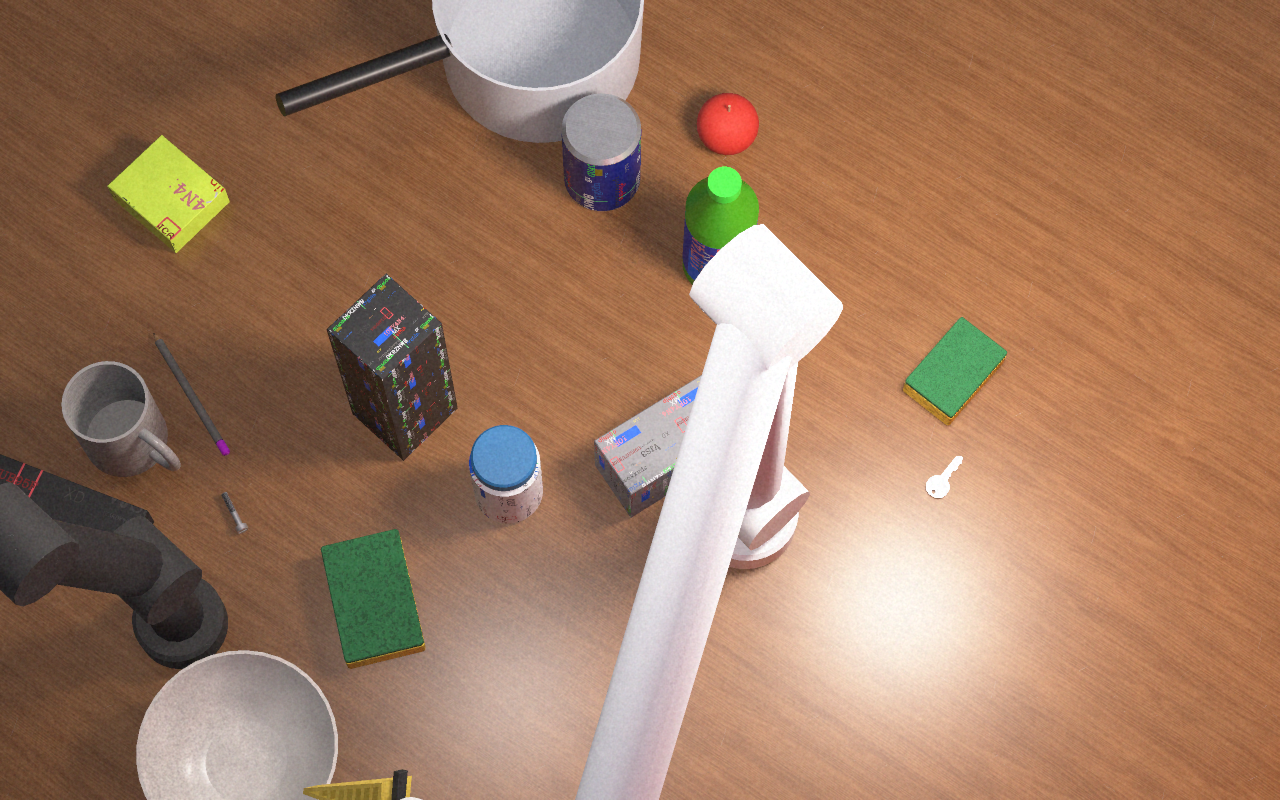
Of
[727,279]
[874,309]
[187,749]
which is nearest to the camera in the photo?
[727,279]

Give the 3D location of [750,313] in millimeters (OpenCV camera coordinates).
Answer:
(76, -60, 1681)

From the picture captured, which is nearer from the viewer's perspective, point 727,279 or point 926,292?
point 727,279

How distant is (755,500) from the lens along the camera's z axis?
6.840ft

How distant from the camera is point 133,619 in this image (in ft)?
7.098

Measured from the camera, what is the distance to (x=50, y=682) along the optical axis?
217.7 cm

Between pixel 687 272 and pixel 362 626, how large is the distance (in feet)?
1.496

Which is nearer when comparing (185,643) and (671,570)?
(671,570)

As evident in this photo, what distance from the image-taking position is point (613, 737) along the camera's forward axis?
5.588ft

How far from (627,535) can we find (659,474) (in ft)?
0.277

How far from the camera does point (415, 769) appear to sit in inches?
84.72

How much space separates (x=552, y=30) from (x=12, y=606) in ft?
2.493

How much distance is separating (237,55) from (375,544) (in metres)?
0.535

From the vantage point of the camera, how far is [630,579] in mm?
2213

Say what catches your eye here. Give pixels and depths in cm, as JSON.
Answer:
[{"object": "can", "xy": [601, 152], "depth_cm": 223.9}, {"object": "box", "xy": [394, 366], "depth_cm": 205.3}]

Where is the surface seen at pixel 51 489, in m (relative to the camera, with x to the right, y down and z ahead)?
(-0.533, 0.081, 2.202)

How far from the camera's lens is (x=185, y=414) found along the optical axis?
2.265 meters

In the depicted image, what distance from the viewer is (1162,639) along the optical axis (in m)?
2.197
